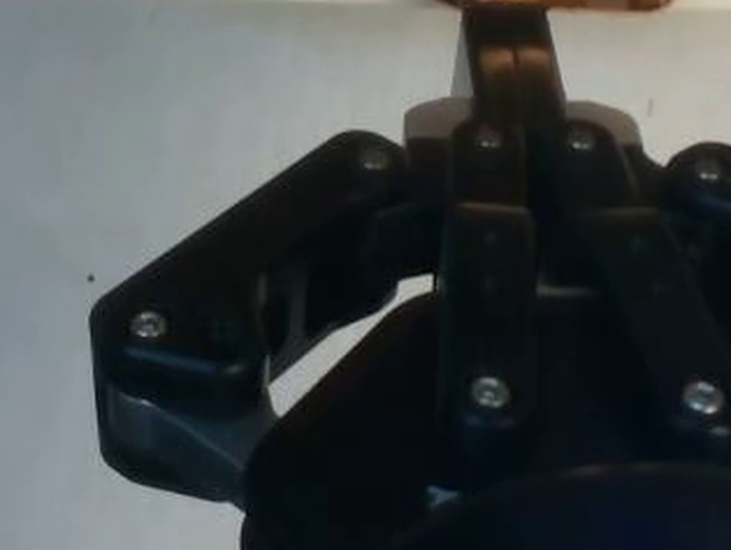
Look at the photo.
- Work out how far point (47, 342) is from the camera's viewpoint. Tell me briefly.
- I'd estimate 438 millimetres.
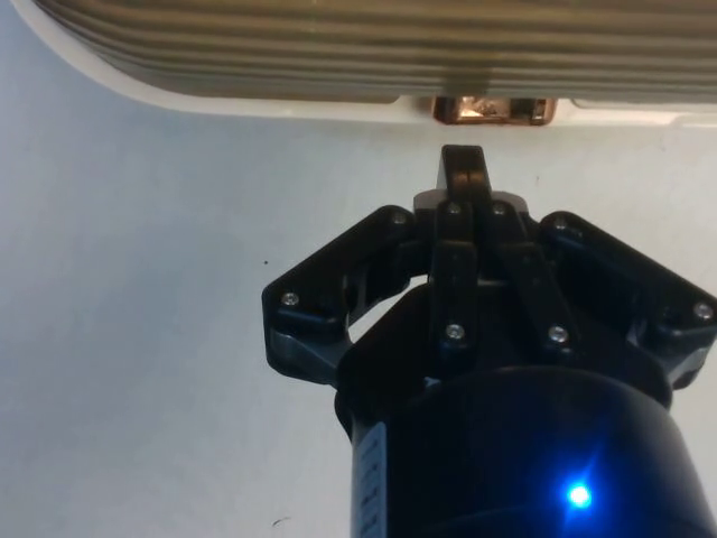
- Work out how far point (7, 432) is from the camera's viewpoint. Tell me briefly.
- I'd estimate 483 millimetres.
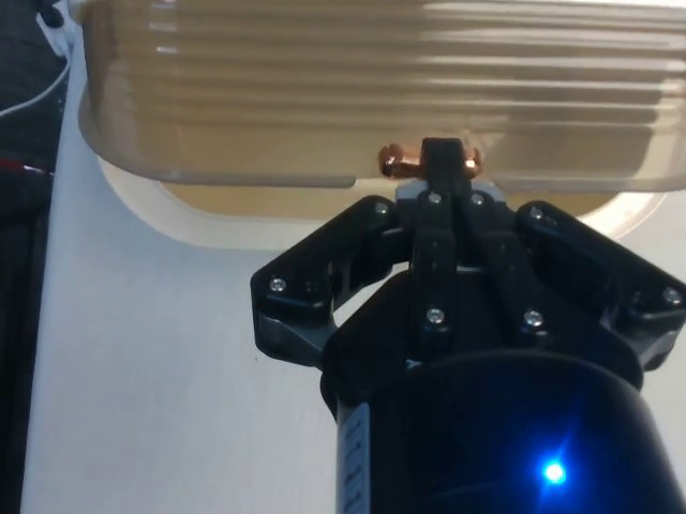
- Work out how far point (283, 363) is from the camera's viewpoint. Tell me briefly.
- I'd estimate 562 millimetres.
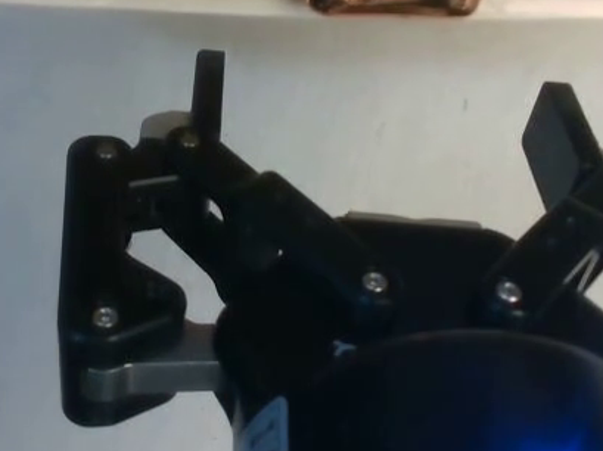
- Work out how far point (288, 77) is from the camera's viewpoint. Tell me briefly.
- I'd estimate 390 millimetres.
